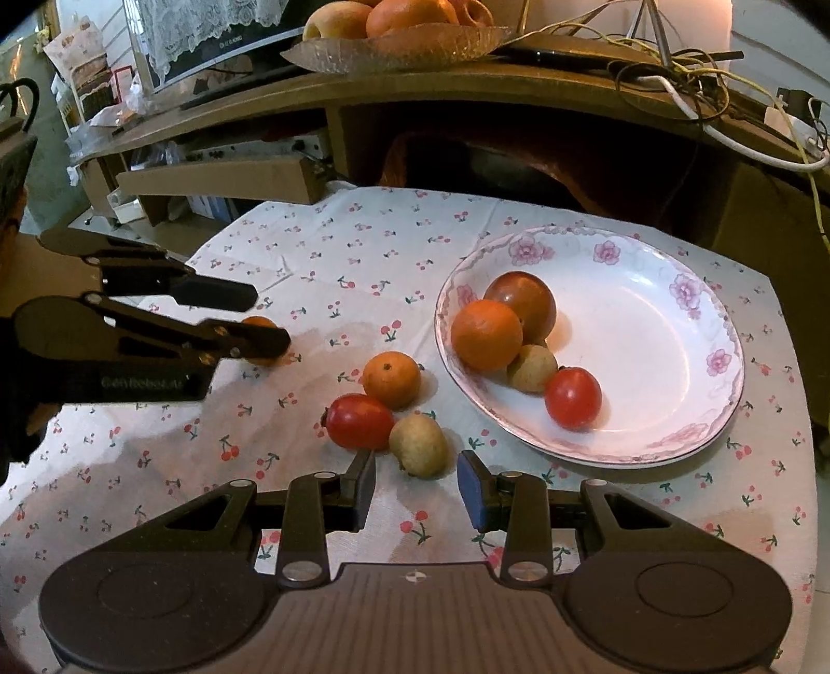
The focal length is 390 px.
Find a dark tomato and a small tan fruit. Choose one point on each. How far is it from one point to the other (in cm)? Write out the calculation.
Dark tomato: at (521, 304), depth ≈ 19.4 cm
Small tan fruit: at (531, 368), depth ≈ 18.4 cm
Difference in the image plane ≈ 3.3 cm
Depth difference = 19.4 - 18.4 = 1.0 cm
Total distance = √(difference in the image plane² + depth difference²) = √(3.3² + 1.0²) = 3.4 cm
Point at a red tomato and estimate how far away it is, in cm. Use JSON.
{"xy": [573, 397], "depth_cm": 16.7}
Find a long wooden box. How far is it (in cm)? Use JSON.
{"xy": [218, 179], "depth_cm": 44.5}
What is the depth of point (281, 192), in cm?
39.9
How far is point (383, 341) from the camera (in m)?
0.246
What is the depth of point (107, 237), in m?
0.155
